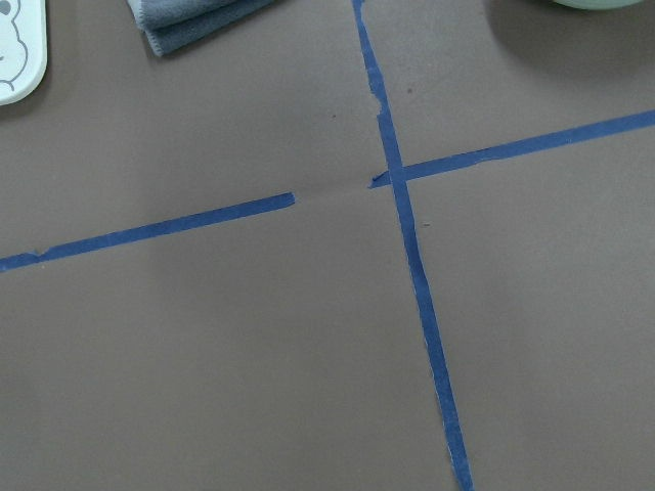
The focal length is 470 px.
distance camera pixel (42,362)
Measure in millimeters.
335 millimeters.
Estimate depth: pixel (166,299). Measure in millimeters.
330 millimeters.
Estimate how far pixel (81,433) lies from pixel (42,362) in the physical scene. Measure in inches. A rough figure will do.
2 inches.
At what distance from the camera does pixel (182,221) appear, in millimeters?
337 millimeters.
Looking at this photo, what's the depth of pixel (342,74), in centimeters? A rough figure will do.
34 centimeters.
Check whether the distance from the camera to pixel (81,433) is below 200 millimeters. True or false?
False.
